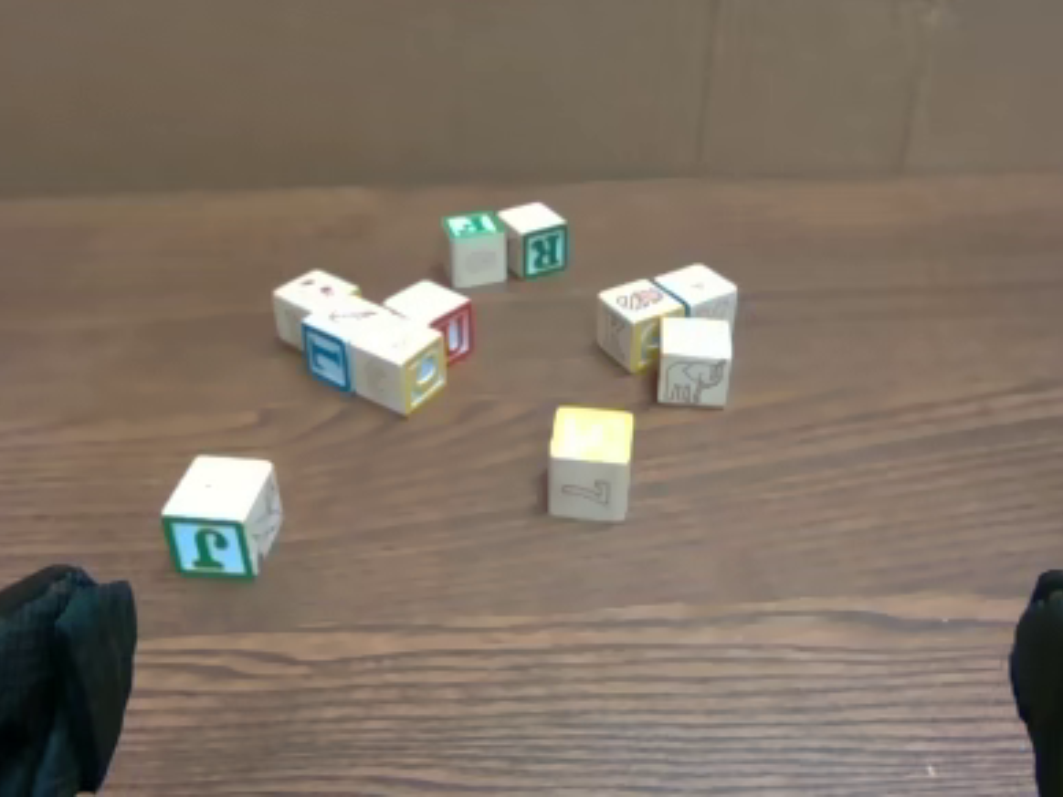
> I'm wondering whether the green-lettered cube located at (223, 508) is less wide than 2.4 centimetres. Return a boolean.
false
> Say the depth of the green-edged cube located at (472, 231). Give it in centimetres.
about 48.2 centimetres
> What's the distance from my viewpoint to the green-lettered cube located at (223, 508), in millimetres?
about 301 millimetres
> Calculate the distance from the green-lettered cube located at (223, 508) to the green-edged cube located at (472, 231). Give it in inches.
about 8.8 inches
